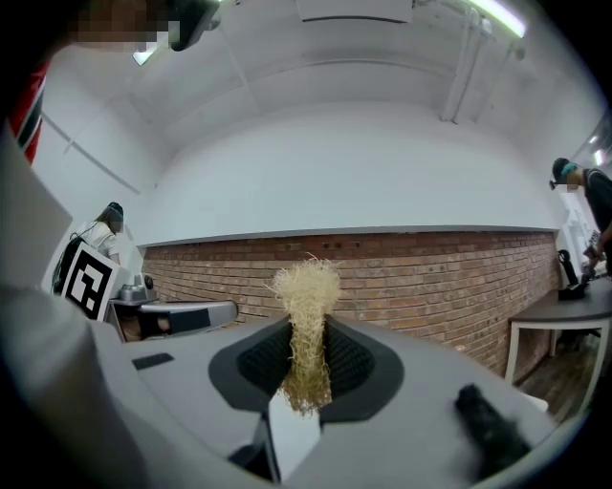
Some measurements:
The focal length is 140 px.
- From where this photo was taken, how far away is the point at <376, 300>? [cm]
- It's roughly 74 cm from the lens.
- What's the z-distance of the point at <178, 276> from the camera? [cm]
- The camera is 106 cm from the point at <178, 276>.
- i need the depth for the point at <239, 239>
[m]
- Estimated at 0.96 m.
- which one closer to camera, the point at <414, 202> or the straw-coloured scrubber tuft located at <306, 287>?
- Looks like the straw-coloured scrubber tuft located at <306, 287>.
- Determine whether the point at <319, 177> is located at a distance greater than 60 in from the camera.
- no
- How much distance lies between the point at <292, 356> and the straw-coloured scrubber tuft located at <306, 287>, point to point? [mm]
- Straight line: 52 mm.
